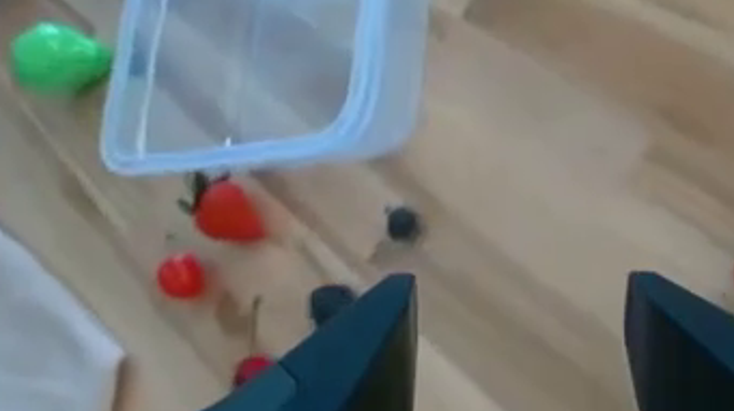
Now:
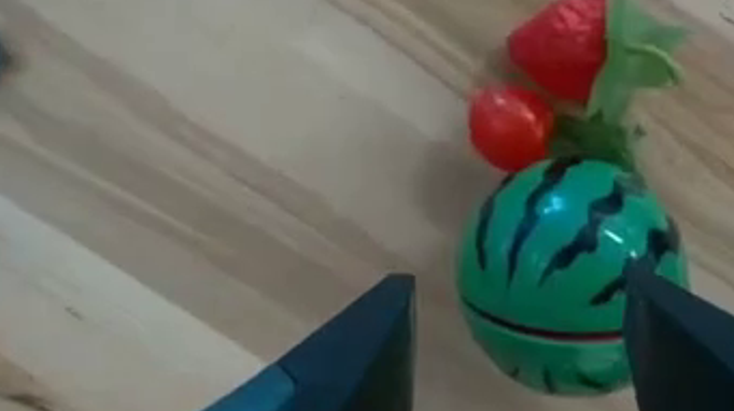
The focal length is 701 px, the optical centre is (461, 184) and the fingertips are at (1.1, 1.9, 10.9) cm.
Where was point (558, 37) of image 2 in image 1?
out of view
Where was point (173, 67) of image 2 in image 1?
[520, 236]
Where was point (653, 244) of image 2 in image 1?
out of view
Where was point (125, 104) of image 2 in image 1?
[488, 261]
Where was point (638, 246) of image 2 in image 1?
out of view
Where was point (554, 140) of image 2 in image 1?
out of view
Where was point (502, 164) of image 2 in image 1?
out of view
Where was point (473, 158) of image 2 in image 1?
out of view
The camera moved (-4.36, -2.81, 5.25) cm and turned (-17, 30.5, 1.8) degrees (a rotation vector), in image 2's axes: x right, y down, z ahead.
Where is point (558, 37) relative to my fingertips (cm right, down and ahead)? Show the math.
Same point in image 1: out of view, so can't triangulate
Depth ≈ 19.3 cm
Right of the camera = (x − centre x) × depth ÷ focal length = (558 − 461) × 19.3 ÷ 701 = 2.7 cm
Down from the camera = (y − centre y) × depth ÷ focal length = (37 − 184) × 19.3 ÷ 701 = -4.0 cm
Offset = (right, down, depth) − fingertips = (2.7, -4.0, 19.3) − (1.1, 1.9, 10.9) = (1.6, -5.9, 8.4) cm
Between the fingers? no
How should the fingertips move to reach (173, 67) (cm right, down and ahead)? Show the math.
Same point in image 1: (520, 236)
Lens distortion: small
Without the rotation = (520, 236) rotated by (17, -30.5, -1.8) degrees = (115, 18)
Parallax in x = 115 − 173 = -58 px
Pixels from centre = 115 − 461 = -346 px
Depth = (focal length × move right − pixels from centre × move ahead) ÷ parallax = (701 × (-4.36) − (-346) × 5.25) ÷ (-58) = (-3056.36 − (-1816.5)) ÷ (-58) = -1239.86 ÷ (-58) = 21.4 cm
Right of the camera = (x − centre x) × depth ÷ focal length = (173 − 461) × 21.4 ÷ 701 = -8.8 cm
Down from the camera = (y − centre y) × depth ÷ focal length = (67 − 184) × 21.4 ÷ 701 = -3.6 cm
Offset = (right, down, depth) − fingertips = (-8.8, -3.6, 21.4) − (1.1, 1.9, 10.9) = (-9.9, -5.5, 10.5) cm
Between the fingers? no
